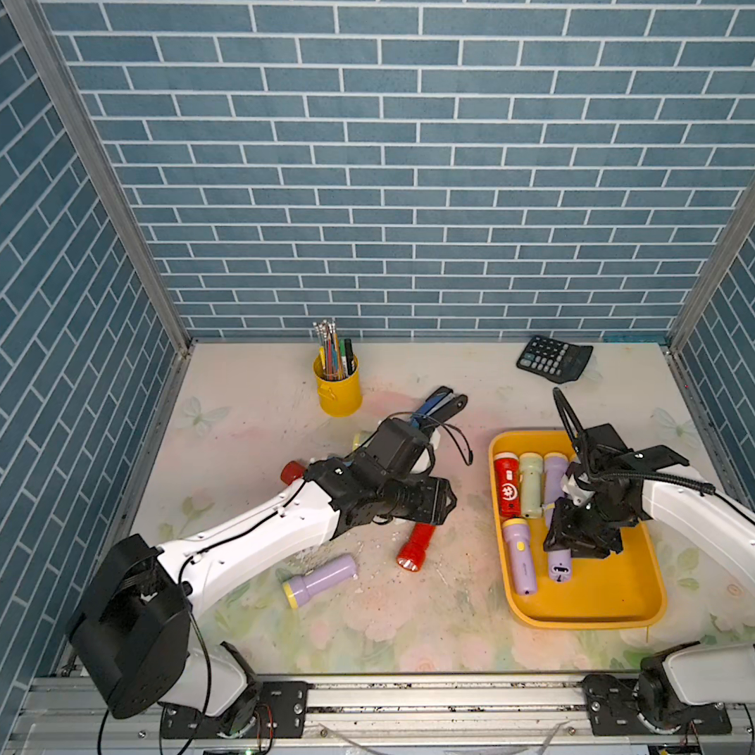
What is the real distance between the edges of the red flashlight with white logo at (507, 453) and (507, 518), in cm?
12.3
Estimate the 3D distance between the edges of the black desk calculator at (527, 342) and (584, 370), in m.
0.145
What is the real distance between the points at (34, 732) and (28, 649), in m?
0.111
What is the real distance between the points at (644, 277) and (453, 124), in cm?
55.5
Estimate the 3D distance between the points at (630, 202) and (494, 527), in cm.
67.7
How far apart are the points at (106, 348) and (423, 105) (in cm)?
72.8
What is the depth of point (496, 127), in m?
0.896
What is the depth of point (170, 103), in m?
0.870
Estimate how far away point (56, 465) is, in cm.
83.4
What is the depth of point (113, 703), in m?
0.418
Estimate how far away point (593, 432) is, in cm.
73.2
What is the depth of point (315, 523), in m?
0.546
